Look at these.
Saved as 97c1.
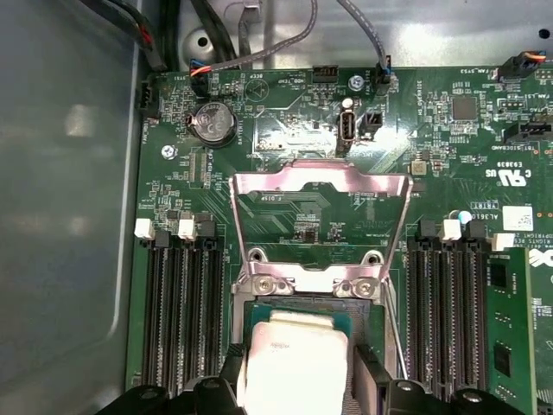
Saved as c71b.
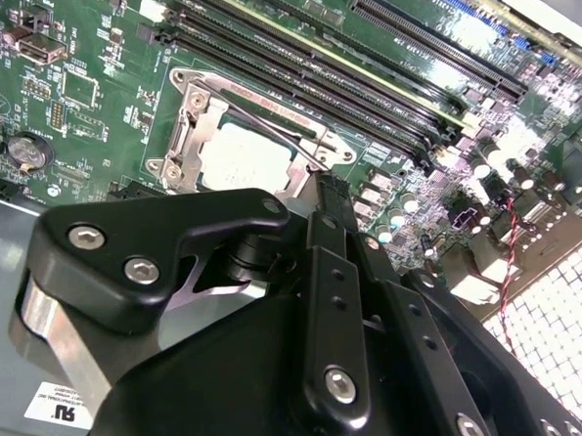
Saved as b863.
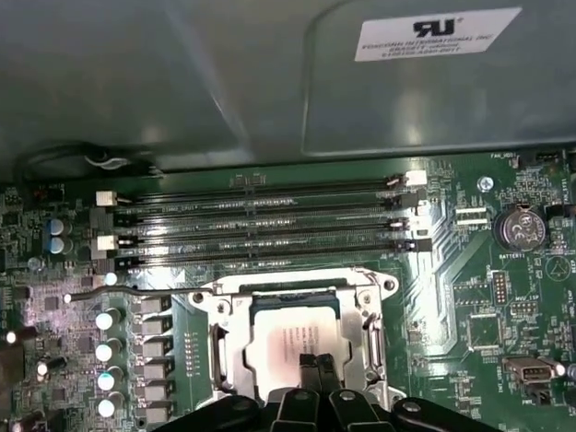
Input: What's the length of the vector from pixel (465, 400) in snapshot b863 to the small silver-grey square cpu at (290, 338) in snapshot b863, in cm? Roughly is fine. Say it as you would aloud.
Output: nine centimetres
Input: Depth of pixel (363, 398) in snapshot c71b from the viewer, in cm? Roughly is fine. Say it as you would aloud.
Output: six centimetres
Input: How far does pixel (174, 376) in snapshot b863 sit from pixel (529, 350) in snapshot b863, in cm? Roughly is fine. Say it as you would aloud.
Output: eighteen centimetres
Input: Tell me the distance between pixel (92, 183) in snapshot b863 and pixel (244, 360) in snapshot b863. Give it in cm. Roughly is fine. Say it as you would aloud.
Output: twelve centimetres
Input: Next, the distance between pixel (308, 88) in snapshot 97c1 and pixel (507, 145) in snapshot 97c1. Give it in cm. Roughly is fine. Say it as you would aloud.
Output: ten centimetres
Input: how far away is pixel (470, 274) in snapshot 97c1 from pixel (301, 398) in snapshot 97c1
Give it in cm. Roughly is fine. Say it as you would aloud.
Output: nine centimetres
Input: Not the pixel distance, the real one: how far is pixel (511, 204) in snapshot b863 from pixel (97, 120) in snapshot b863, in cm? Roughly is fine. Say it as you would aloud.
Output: nineteen centimetres
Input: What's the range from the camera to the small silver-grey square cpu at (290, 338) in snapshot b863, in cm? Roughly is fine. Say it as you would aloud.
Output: seventeen centimetres
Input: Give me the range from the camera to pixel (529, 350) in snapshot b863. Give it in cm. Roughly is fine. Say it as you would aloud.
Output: eighteen centimetres
